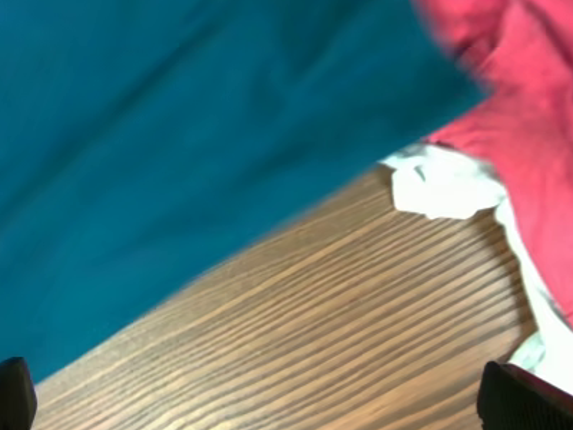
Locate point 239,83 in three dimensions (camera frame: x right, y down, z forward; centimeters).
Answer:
(-2.8, -7.9, 27.9)

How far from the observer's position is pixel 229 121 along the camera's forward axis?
11.10 inches

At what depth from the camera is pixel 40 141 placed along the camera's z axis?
28.2 centimetres

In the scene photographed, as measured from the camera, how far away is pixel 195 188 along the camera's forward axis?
0.943 feet

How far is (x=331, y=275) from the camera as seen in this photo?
300mm

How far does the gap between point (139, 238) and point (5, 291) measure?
94 millimetres

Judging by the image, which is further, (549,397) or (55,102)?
(55,102)

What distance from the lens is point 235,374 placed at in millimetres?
309

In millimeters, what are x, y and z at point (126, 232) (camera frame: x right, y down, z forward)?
(-101, 11, 290)

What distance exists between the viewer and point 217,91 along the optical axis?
0.918 ft

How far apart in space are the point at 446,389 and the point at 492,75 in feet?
0.66

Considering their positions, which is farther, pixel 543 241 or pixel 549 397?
pixel 543 241

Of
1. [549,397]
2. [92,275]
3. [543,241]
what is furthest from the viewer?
[92,275]

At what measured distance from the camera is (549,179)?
10.30 inches

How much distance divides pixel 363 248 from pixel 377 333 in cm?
5.7

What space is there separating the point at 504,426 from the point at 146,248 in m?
0.24

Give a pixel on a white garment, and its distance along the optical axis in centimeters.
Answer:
(441, 184), 26.7 centimeters

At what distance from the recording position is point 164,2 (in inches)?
10.75
